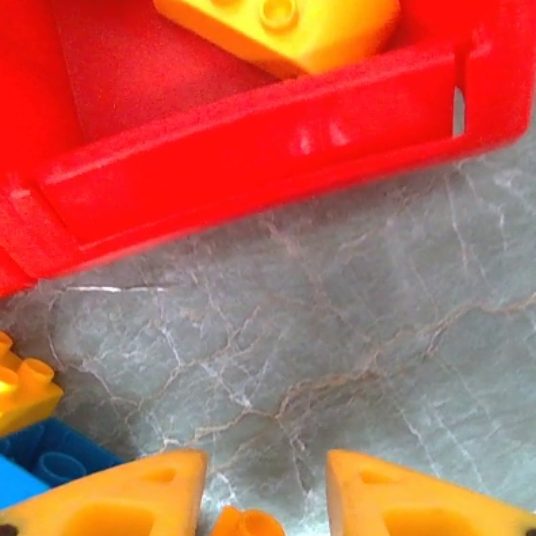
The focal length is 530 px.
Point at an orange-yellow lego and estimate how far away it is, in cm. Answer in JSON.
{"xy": [297, 14], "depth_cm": 13.1}
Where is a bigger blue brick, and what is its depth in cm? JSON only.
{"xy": [46, 454], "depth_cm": 14.1}
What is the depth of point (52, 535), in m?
0.063
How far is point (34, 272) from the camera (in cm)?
12.2
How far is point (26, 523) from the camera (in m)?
0.064
